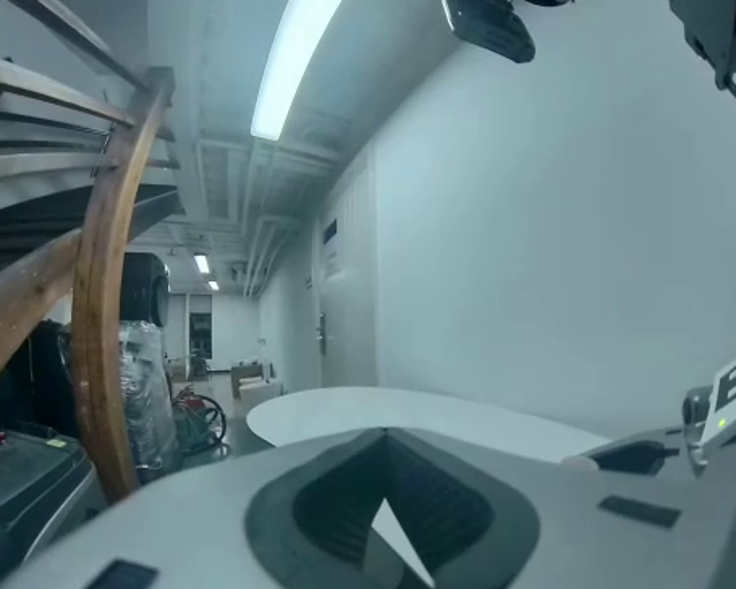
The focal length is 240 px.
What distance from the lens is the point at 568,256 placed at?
46.5 cm

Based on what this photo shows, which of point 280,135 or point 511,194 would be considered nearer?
point 511,194

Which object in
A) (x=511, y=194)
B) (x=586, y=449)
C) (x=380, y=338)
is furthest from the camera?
(x=380, y=338)

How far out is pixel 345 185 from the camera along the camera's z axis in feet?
5.150

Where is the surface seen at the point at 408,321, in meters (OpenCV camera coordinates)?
(0.162, 0.107, 0.966)

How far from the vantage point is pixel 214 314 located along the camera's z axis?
3870 mm

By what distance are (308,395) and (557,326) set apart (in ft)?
2.699

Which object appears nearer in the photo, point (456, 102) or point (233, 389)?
point (456, 102)

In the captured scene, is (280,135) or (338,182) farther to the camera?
(338,182)

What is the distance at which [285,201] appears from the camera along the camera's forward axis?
2.445 metres

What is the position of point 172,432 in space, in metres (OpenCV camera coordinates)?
(-1.274, 0.861, 1.202)

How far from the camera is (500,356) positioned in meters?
0.610

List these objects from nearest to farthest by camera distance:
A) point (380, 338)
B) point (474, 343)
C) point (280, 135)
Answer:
point (474, 343) → point (380, 338) → point (280, 135)

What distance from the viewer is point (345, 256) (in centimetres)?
152.3

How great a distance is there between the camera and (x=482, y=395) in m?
0.645

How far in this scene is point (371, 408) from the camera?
2.270ft

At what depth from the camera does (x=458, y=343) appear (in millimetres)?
743

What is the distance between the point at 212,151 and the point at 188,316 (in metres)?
3.102

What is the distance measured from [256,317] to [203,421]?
2736 millimetres

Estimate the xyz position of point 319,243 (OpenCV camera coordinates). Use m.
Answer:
(-0.396, -0.417, 1.968)

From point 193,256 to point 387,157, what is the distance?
336.6 cm

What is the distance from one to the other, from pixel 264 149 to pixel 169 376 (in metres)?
2.039

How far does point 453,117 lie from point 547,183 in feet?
1.580
